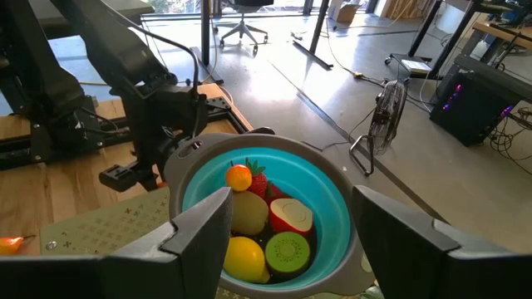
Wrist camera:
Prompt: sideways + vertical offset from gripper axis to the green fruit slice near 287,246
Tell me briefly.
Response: It's 0.2in right and 5.5in down.

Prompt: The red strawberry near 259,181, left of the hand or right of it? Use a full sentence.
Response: With respect to the fingers, the red strawberry near 259,181 is located on the left.

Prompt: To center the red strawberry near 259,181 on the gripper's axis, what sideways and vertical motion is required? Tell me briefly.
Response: It's 1.0in left and 3.9in down in the gripper's frame.

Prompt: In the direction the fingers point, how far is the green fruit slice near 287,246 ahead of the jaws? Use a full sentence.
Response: The along-axis distance from the fingertips to the green fruit slice near 287,246 works out to 5.3in.

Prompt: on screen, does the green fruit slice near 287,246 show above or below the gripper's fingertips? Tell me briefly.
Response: The green fruit slice near 287,246 appears below the gripper's fingertips in the image.

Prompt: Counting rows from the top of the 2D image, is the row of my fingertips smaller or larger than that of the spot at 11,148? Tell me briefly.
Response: The row number is larger for the fingertips.

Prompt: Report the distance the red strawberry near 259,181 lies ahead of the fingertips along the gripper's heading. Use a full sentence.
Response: Counting only the direction the gripper points, the red strawberry near 259,181 is ahead of the jaw tips by 7.9in.

